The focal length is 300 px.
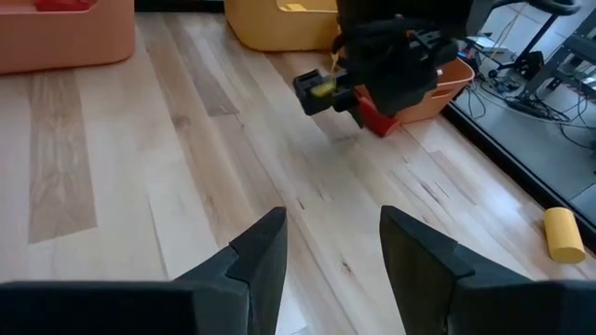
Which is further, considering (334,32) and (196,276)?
(334,32)

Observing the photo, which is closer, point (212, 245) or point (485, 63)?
point (212, 245)

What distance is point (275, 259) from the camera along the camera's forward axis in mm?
87

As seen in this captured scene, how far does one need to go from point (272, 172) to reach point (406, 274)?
265 mm

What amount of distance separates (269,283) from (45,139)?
1.125 ft

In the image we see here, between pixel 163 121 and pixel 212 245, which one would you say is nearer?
pixel 212 245

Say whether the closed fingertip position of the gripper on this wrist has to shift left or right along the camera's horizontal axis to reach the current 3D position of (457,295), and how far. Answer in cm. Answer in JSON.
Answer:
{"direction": "right", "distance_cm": 1.9}

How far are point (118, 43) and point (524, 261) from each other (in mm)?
555

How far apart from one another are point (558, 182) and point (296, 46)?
222.6cm

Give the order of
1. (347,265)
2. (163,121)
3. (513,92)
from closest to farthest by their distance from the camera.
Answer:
(347,265), (163,121), (513,92)

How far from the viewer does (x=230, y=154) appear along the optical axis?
342 millimetres

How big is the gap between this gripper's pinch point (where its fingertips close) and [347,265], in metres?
0.190

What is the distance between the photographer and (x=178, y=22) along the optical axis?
515 millimetres

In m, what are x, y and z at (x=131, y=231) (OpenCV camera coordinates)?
(-0.150, 0.054, 0.260)

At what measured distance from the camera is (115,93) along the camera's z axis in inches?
14.51

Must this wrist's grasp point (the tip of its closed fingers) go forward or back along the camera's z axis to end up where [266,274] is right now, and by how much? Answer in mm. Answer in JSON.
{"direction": "back", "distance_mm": 30}

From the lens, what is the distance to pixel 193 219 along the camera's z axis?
0.280 meters

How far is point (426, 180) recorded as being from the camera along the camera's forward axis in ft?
1.254

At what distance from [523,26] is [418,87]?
386.1 centimetres

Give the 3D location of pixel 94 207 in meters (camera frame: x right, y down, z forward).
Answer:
(-0.188, 0.034, 0.267)

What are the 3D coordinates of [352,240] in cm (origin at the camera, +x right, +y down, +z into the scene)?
(4.9, 7.2, 30.2)

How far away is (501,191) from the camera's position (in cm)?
39.9

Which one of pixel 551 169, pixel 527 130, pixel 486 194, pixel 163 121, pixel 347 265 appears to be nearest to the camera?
pixel 347 265

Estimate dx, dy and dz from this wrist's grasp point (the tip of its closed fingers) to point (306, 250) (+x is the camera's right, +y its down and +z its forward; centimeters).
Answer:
(-0.8, 5.8, 17.4)

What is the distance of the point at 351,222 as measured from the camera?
315 mm

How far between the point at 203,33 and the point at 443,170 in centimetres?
44.1

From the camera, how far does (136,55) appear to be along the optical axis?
1.410 feet
